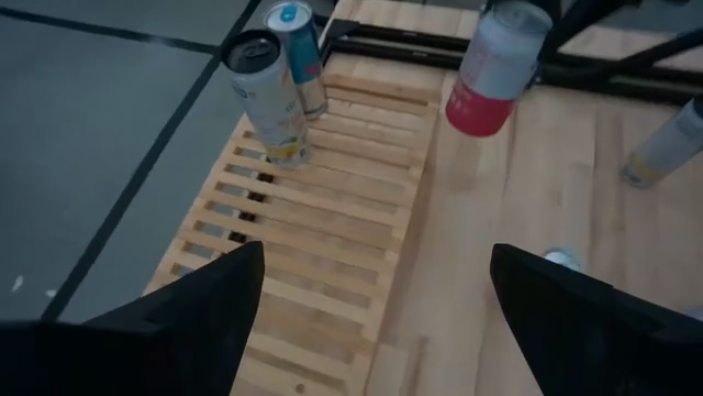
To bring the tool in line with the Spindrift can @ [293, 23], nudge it left.
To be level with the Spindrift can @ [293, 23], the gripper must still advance 30.9 centimetres.
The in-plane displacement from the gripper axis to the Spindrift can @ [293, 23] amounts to 7.3 centimetres left and 10.3 centimetres up.
